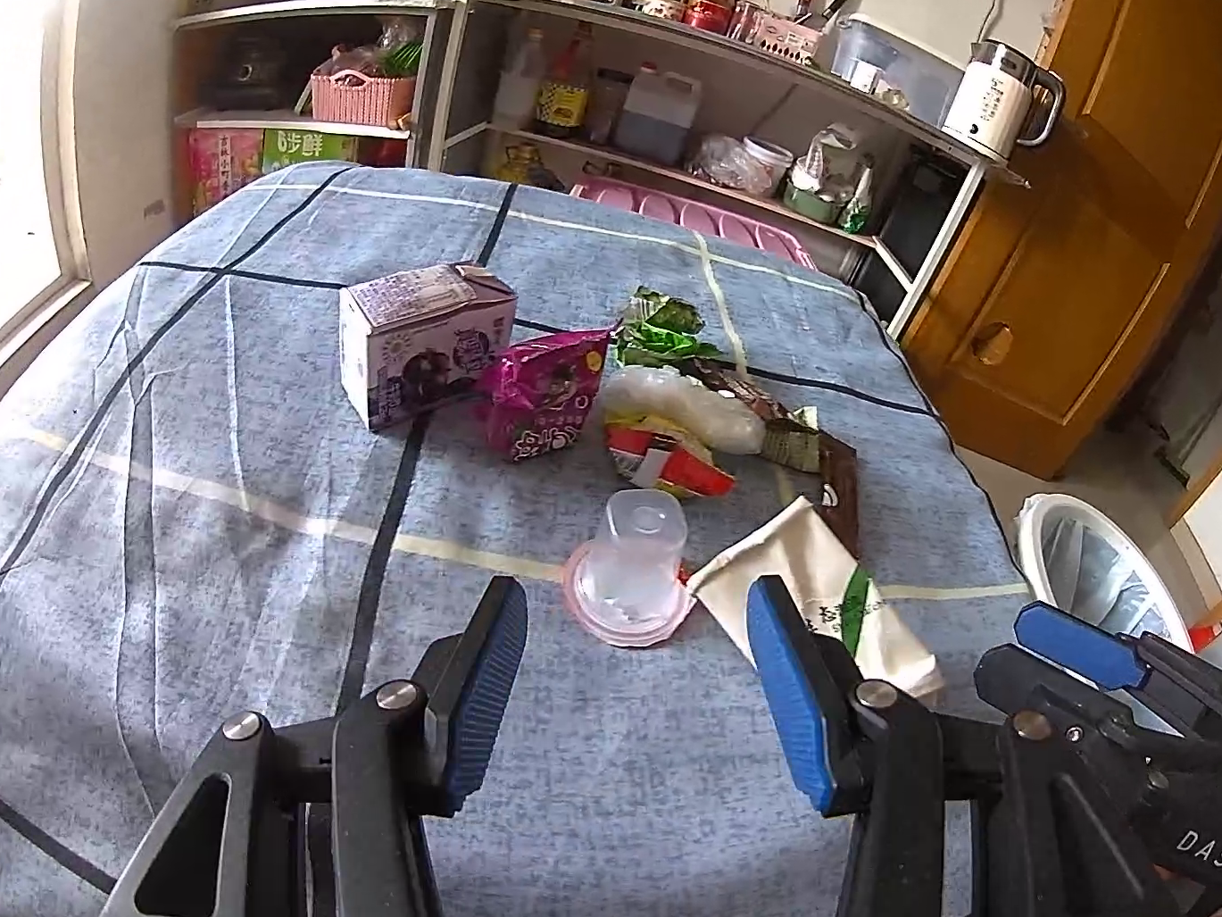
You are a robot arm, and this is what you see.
Looking at the blue checked table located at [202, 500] and the kettle, the camera sits closer to the blue checked table.
Between the purple carton and the white paper bag located at [818, 598], the greater distance from the camera belongs to the purple carton.
The real-world width of the pink snack bag located at [550, 393] is close to 5.1 centimetres.
The distance from the camera to the pink snack bag located at [550, 393] is 19.9 centimetres.
As the crow flies, the kettle located at [1001, 103] to the blue checked table is 116.7 centimetres.
